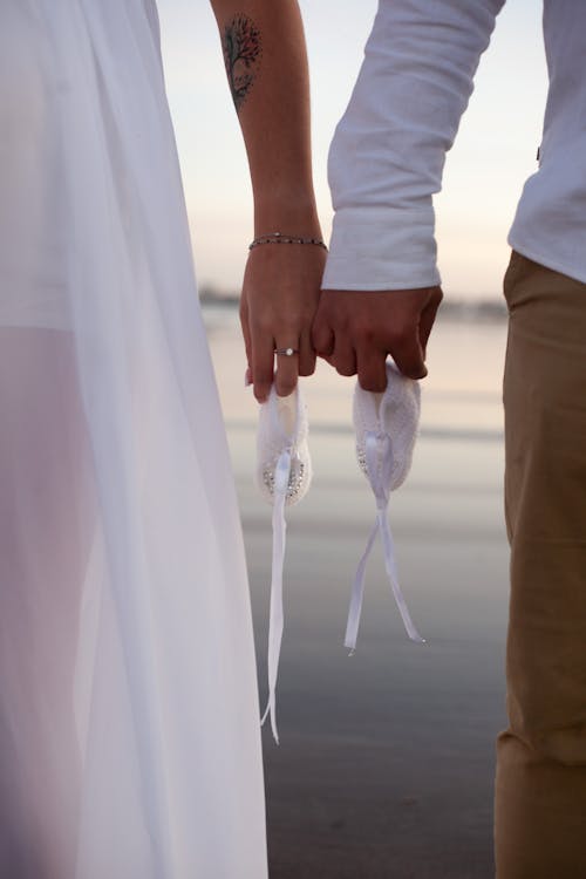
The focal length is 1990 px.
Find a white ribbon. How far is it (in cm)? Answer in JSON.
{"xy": [277, 580], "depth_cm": 165.9}
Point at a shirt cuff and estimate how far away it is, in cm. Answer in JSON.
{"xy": [382, 250], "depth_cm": 156.8}
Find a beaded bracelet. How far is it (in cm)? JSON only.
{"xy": [285, 240], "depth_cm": 172.3}
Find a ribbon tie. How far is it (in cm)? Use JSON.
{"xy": [382, 527], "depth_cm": 166.5}
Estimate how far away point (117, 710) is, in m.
1.535
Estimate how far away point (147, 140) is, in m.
1.629
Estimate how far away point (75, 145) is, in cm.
155.1
